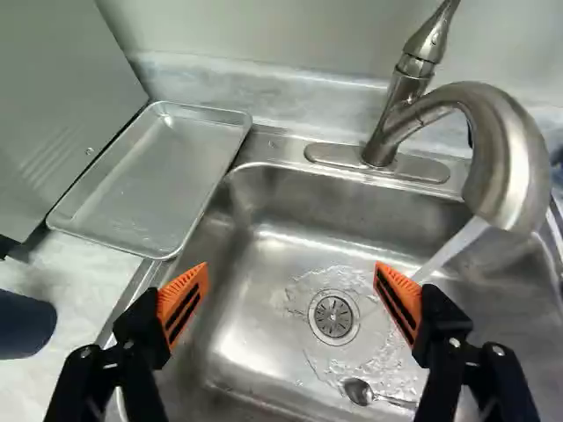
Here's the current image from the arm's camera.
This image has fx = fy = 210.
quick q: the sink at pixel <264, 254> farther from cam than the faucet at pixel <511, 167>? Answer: Yes
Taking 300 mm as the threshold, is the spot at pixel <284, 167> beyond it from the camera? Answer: Yes
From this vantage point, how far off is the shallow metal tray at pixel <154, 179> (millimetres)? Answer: 380
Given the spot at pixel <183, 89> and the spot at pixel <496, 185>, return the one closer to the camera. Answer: spot at pixel <496, 185>
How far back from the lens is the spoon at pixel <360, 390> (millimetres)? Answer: 395
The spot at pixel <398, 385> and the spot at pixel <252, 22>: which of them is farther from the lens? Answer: spot at pixel <398, 385>
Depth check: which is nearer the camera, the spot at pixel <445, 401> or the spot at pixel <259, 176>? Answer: spot at pixel <445, 401>
